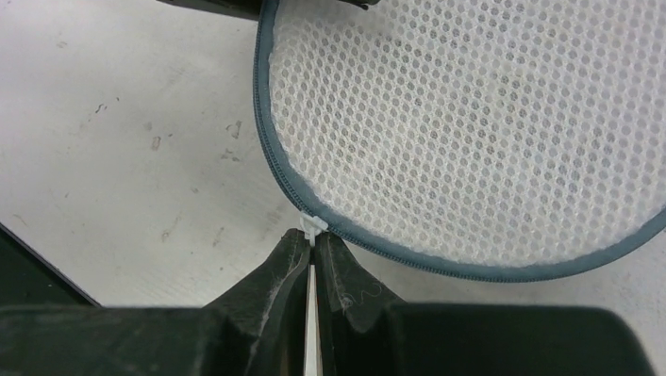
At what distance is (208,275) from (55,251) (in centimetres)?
11.5

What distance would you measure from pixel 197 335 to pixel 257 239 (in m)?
0.23

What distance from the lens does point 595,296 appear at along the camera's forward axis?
0.23 meters

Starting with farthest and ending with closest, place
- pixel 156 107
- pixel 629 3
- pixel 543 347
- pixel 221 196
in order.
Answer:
pixel 156 107
pixel 221 196
pixel 629 3
pixel 543 347

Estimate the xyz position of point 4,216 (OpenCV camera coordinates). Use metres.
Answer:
(-0.240, 0.021, 0.287)

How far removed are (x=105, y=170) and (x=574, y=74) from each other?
0.29 metres

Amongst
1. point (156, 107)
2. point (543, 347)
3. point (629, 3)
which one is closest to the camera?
point (543, 347)

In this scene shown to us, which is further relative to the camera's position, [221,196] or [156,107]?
[156,107]

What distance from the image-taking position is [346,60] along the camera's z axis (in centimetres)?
15.3

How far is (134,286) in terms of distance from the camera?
25.9cm

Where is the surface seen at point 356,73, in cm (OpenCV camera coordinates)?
(0.8, -4.2, 15.2)

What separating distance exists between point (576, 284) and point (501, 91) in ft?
0.48

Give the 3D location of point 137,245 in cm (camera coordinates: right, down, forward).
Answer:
(-13.1, 3.9, 26.9)

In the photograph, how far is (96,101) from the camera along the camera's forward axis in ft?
1.03

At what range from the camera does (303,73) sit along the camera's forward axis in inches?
6.00

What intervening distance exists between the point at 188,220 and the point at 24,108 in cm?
18.2

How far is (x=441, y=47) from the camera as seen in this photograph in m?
0.15

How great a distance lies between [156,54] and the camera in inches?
12.84

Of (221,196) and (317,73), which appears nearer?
(317,73)

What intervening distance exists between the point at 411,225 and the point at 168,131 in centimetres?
22.4

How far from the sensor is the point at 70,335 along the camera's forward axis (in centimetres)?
3.1

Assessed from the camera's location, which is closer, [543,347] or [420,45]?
[543,347]

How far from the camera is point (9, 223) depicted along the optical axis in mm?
285
